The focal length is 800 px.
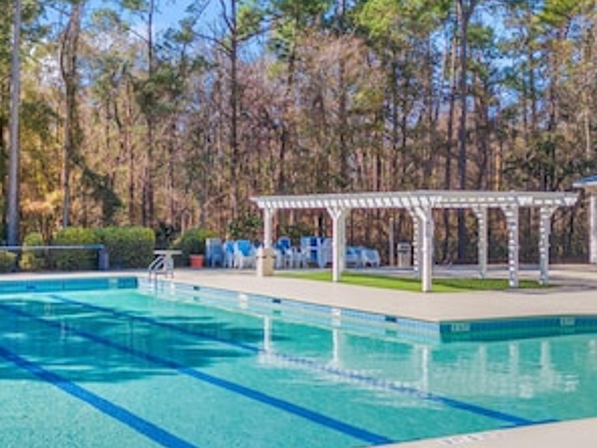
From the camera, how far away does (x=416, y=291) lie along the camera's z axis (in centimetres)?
1481

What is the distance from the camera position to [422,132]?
25556mm

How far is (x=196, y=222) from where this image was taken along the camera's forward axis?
26.1 m

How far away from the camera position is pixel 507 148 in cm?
2809

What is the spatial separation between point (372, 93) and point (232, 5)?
4.99 meters

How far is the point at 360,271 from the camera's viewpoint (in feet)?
63.9

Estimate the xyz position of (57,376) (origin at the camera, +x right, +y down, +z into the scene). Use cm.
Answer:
(-252, 160, 818)

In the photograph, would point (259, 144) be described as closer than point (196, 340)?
No

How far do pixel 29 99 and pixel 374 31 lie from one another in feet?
34.4

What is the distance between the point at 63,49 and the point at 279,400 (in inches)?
749

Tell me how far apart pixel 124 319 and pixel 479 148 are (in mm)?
17295

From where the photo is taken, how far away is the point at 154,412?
22.4ft

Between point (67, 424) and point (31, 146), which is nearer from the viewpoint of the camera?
point (67, 424)

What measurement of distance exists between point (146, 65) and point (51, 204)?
600 cm

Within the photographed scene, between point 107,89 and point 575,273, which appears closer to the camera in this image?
point 575,273

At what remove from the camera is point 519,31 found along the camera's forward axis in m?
26.9

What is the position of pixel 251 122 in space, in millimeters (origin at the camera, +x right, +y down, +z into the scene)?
(-1473, -3117, 24474)

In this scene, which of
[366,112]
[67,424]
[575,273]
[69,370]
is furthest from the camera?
[366,112]

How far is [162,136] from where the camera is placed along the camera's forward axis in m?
25.3

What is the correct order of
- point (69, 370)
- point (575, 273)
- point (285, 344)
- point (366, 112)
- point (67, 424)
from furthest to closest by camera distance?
point (366, 112)
point (575, 273)
point (285, 344)
point (69, 370)
point (67, 424)

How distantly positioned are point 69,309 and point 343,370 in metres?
6.77

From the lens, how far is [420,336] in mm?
10774

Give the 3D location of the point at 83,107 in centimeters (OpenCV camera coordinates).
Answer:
(-716, -387, 2609)
